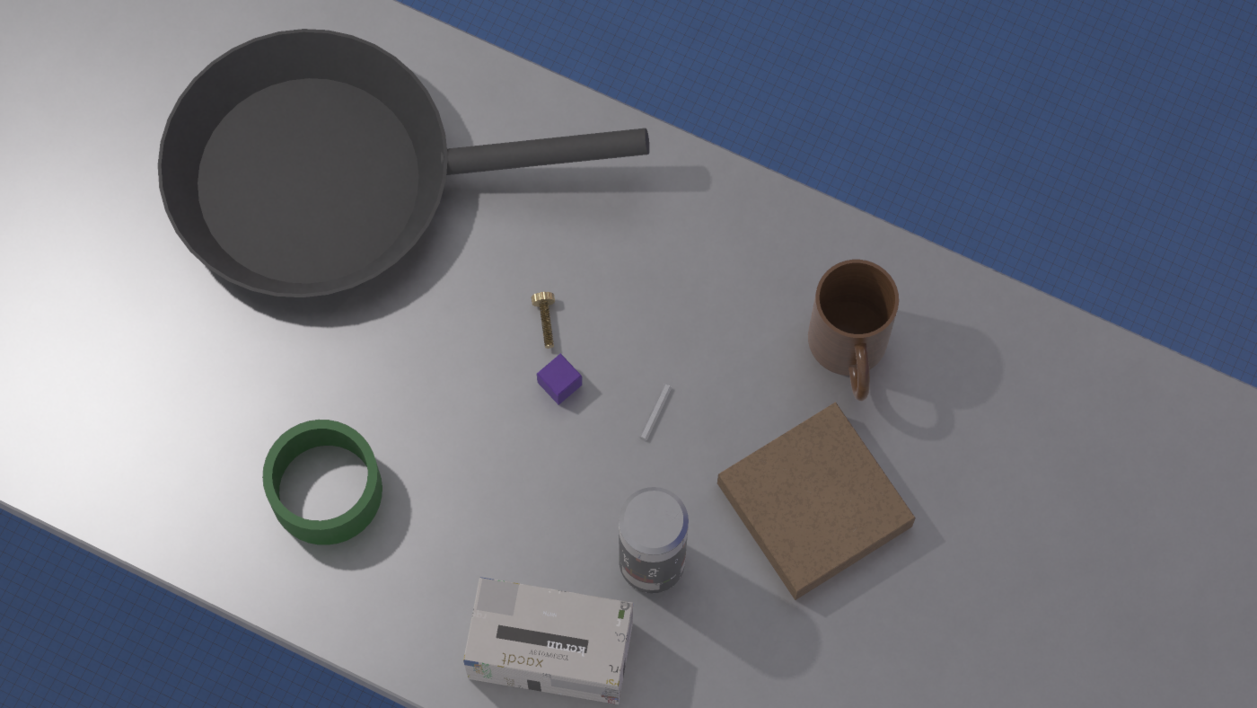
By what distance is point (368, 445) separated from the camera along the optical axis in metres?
2.159

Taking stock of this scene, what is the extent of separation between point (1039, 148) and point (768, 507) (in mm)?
1161

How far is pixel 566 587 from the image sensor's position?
2.171m

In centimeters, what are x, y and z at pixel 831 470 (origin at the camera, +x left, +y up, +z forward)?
(-16.3, -9.3, 217.2)

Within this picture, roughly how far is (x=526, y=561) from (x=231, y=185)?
0.410m

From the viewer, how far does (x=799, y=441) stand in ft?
7.150

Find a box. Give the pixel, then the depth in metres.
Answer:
(815, 500), 2.164 metres

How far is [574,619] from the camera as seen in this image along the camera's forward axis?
2090mm

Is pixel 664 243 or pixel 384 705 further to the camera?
pixel 384 705

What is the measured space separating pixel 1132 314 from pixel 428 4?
0.914 m

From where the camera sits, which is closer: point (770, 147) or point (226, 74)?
point (226, 74)

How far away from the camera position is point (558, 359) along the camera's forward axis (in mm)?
2204

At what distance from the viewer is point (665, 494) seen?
2.057 metres

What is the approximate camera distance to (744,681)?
2.147 meters

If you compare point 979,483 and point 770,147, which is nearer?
point 979,483

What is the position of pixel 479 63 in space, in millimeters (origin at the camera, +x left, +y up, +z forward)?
(127, 249, 2317)

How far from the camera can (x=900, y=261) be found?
2.260 metres

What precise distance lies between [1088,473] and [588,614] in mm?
433
